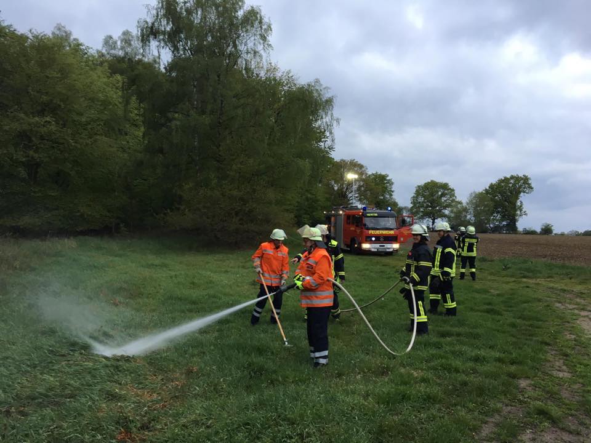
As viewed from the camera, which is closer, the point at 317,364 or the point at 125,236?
the point at 317,364

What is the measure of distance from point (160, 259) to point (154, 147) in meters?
8.97

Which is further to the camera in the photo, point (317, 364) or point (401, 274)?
point (401, 274)

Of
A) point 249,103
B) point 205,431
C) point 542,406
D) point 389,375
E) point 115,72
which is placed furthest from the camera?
point 115,72

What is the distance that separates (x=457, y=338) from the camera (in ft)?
22.1

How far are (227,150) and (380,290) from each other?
14.3 meters

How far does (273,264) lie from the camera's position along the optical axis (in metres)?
7.48

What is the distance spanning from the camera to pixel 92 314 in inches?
299

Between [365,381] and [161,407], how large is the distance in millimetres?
2406

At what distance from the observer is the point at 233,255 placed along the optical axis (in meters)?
20.5

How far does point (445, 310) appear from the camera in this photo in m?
8.80

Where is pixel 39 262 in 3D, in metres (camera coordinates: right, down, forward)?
(-8.48, 1.36, 12.94)

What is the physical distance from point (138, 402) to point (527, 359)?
5.29 meters

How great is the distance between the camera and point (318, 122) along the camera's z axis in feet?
85.7

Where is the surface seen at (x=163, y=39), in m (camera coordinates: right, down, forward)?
(-8.08, -11.17, 23.88)

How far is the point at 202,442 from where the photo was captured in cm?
342

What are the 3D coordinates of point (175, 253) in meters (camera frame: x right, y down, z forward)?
(-6.35, 1.68, 20.70)

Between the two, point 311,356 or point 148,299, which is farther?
point 148,299

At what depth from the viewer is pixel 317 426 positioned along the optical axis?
12.1 ft

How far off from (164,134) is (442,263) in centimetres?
1839

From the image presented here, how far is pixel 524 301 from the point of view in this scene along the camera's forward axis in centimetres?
991

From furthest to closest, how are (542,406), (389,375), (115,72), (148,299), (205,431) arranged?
1. (115,72)
2. (148,299)
3. (389,375)
4. (542,406)
5. (205,431)

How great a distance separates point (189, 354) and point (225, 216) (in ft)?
53.5
